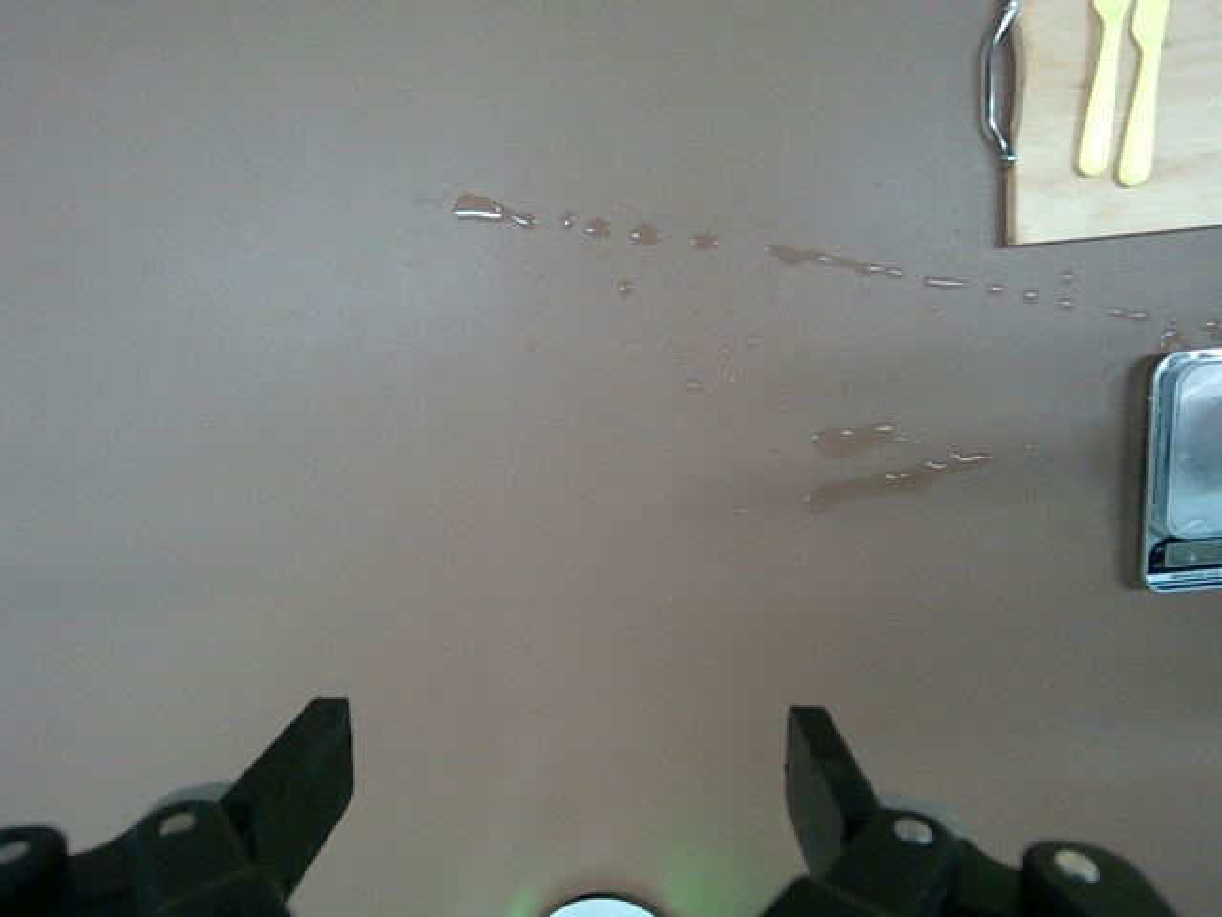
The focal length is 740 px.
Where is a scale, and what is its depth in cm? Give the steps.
Location: (1180, 545)
Opposite edges: (1181, 352), (1181, 591)
Size in the image = 591 - 352 = 239 px
Physical size ≈ 20.4 cm
Distance = focal length × physical size / size in the image = 740 × 20.4 / 239 = 63.2 cm
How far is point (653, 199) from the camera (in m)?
0.57
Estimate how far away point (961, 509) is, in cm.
62.9
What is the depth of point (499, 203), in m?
0.57
